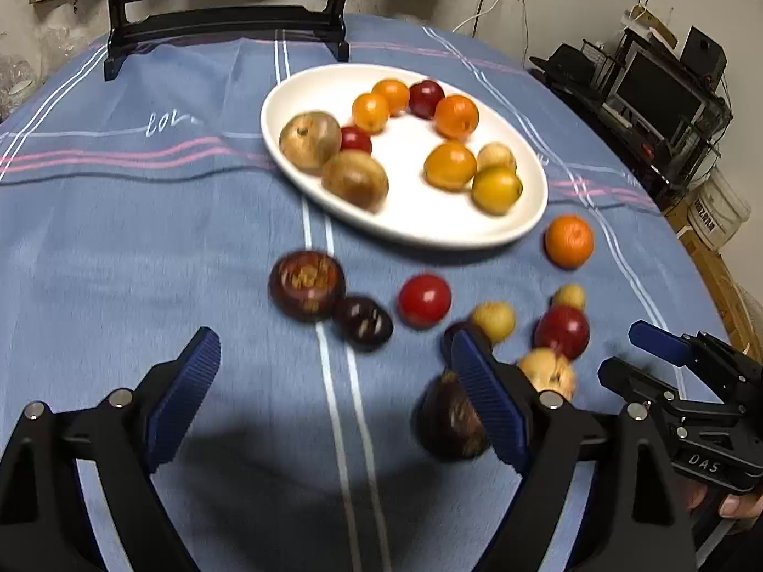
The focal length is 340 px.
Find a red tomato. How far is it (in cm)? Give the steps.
Pixel: (424, 298)
Edge pixels: (404, 320), (444, 280)
Apparent span = √((444 - 404)² + (320 - 280)²) = 57 px
True span ≈ 3.1 cm
Depth = focal length × true span / apparent span = 340 × 3.1 / 57 = 18.5 cm
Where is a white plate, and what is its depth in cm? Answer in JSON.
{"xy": [418, 214], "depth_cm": 24.1}
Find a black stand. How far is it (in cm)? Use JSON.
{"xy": [323, 26], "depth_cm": 45.1}
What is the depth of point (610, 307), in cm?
21.2
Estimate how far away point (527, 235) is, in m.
0.25
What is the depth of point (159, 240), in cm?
19.6
